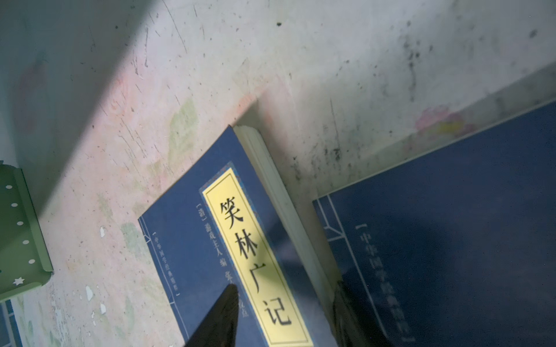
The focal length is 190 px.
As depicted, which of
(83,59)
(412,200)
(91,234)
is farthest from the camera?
(91,234)

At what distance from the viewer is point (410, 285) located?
0.250 feet

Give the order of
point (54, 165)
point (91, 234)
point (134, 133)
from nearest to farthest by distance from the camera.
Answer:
point (134, 133)
point (91, 234)
point (54, 165)

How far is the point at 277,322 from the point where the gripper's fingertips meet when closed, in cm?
1.3

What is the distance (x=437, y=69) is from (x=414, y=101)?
0.012 meters

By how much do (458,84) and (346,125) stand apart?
4.1 centimetres

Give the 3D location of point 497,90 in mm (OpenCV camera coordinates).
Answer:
(75, -30, 69)

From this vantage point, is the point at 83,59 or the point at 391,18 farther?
the point at 83,59

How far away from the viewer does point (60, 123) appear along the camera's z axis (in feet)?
0.764

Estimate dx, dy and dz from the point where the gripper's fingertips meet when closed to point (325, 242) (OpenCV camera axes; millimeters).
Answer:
(24, -21, 7)

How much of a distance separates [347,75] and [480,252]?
8.0cm

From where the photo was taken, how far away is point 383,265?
8.0 centimetres

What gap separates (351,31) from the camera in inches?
3.42

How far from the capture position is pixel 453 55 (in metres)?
0.073

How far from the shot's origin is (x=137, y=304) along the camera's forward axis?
0.651 ft

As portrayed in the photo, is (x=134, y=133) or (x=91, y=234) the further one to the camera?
(x=91, y=234)

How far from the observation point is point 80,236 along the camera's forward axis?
244mm

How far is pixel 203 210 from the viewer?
0.384ft

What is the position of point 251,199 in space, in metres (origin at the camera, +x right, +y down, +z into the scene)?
(-0.015, 0.008, 0.098)

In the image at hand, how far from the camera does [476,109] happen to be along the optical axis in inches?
2.83

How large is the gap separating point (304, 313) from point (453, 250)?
63mm

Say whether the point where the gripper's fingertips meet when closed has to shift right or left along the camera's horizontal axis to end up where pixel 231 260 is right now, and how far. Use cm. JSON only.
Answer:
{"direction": "left", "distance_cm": 2.7}

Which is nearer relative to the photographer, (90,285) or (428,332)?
(428,332)

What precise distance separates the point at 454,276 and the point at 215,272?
0.111 meters

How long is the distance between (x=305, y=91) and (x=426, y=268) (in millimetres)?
88

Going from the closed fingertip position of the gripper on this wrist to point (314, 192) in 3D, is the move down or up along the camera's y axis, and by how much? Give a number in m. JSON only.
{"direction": "up", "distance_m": 0.045}

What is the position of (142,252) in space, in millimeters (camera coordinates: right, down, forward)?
(-132, 63, 185)
